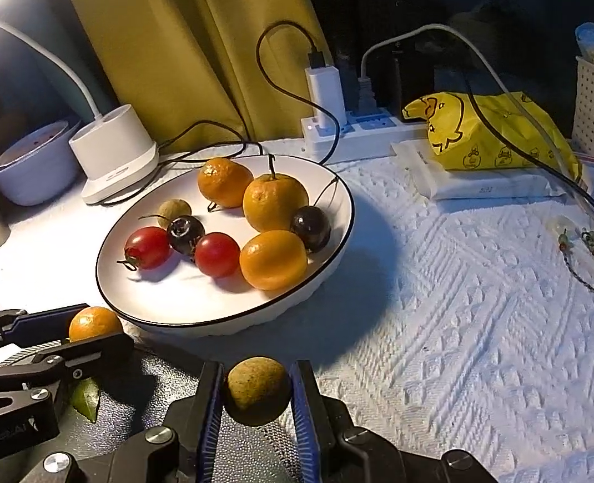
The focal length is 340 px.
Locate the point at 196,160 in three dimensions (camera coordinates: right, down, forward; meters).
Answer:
(-0.108, -0.090, 0.356)

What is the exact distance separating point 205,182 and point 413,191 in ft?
0.535

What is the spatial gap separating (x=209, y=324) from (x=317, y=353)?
2.20 inches

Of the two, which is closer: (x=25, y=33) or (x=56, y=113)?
(x=25, y=33)

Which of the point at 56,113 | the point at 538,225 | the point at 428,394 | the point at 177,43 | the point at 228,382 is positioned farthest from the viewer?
the point at 56,113

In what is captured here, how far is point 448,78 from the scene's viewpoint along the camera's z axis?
27.3 centimetres

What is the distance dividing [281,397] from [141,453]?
53 mm

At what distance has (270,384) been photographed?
104 millimetres

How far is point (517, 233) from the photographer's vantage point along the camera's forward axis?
0.210m

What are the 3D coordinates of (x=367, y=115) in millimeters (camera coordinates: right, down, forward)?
(74, -129, 332)

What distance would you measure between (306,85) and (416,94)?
112 mm

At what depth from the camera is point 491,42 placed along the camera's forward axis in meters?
0.374

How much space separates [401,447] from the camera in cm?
12.1

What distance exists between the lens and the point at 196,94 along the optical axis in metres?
0.357

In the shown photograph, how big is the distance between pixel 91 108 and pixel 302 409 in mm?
411

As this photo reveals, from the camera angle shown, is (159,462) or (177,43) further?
(177,43)

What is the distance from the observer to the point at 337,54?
0.340m

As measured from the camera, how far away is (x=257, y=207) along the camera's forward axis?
0.213 metres

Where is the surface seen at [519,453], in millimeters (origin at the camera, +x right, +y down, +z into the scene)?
(102, 86, 105)

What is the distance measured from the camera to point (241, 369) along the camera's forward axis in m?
0.108

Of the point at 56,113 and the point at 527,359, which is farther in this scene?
the point at 56,113

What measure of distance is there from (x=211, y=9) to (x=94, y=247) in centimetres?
26.2

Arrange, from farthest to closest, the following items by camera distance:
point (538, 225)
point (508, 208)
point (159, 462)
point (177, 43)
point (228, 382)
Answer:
point (177, 43) → point (508, 208) → point (538, 225) → point (228, 382) → point (159, 462)
